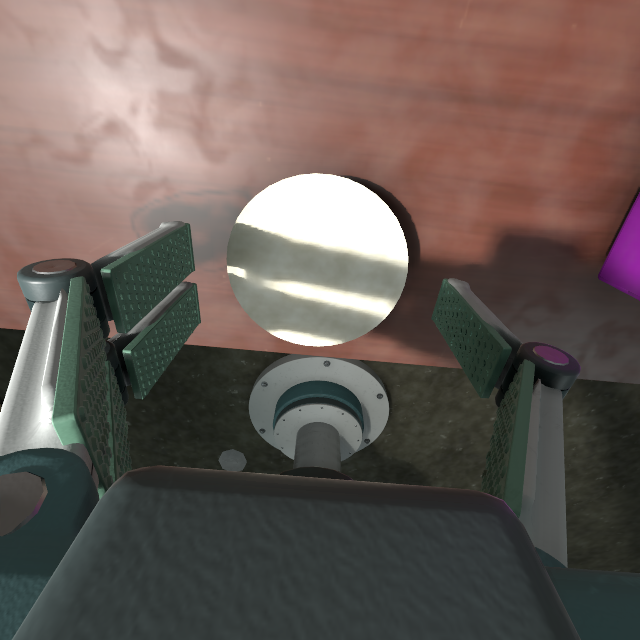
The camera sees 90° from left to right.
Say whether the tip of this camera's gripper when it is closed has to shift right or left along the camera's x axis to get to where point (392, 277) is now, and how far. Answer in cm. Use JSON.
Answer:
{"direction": "right", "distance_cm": 4.9}

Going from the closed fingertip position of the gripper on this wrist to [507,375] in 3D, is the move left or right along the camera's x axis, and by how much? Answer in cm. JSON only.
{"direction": "right", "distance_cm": 7.6}

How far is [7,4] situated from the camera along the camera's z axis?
0.163 m

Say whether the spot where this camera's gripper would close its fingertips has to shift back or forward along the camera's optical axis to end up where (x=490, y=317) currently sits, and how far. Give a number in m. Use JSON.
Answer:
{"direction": "back", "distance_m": 0.035}

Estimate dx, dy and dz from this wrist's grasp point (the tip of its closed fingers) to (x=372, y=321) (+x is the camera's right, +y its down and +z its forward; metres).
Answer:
(0.038, 0.015, 0.050)

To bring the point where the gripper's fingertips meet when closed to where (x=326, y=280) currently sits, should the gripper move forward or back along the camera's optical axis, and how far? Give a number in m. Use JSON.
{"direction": "forward", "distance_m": 0.038}

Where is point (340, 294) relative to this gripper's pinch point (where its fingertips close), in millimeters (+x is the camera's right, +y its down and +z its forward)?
(15, -4, 42)

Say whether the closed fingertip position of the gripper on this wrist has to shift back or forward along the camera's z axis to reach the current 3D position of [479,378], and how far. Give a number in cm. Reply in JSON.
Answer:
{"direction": "back", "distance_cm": 4.0}

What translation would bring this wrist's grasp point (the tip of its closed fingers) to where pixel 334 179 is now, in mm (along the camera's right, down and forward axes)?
(10, -65, 4)

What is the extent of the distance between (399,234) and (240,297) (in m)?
0.111

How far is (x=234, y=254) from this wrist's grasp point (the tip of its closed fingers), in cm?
6.5

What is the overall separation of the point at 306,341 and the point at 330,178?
0.111 metres

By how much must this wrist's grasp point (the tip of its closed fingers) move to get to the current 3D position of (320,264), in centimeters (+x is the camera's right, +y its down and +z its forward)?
(0.2, -2.2, 3.3)

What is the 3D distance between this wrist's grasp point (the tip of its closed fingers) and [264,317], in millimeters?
63

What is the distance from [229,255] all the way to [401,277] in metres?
0.111

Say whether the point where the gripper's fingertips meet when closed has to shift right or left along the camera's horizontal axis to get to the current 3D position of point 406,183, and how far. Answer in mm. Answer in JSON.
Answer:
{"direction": "right", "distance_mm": 56}

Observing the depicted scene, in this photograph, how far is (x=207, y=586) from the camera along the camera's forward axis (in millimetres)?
18

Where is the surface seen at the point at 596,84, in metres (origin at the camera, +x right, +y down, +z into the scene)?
(0.151, -0.128, 0.174)

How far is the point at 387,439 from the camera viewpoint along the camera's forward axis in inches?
55.62

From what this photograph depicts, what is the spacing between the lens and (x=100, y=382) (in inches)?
3.31
